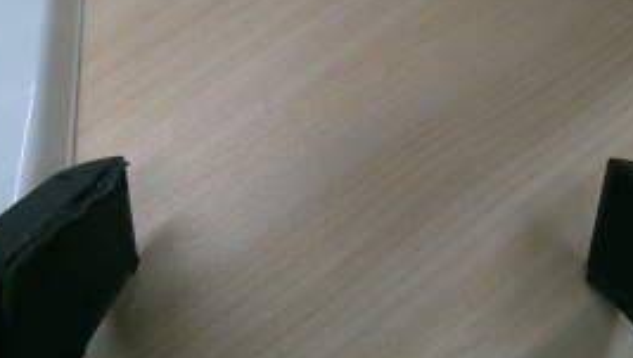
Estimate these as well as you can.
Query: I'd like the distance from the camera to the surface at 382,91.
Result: About 4.6 inches
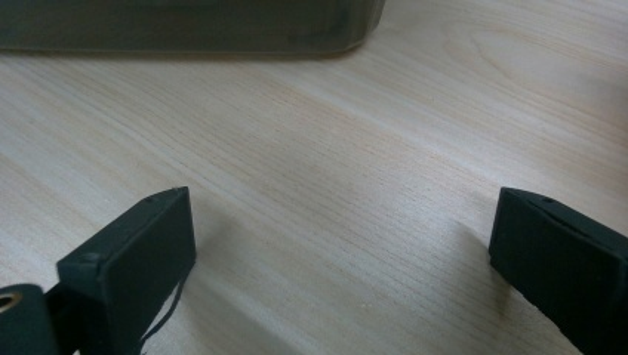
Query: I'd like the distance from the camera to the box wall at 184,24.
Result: About 5.0 inches
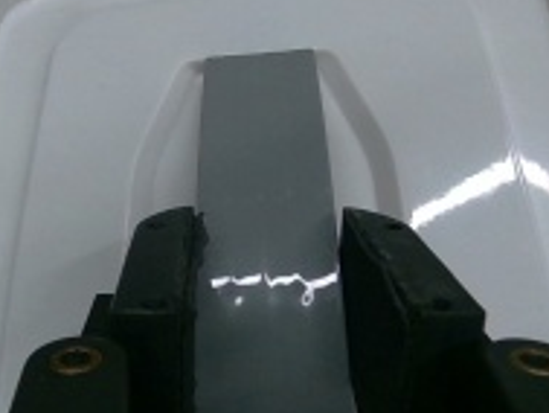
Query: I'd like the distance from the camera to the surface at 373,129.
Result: About 5.4 inches
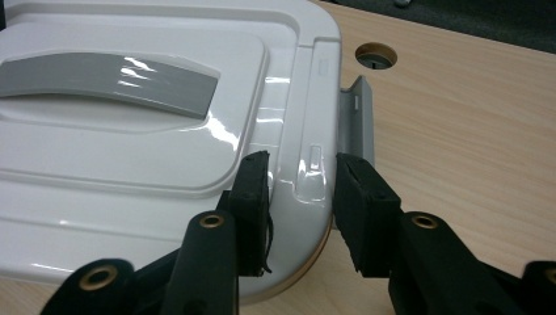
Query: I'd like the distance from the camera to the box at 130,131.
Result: About 4.9 inches
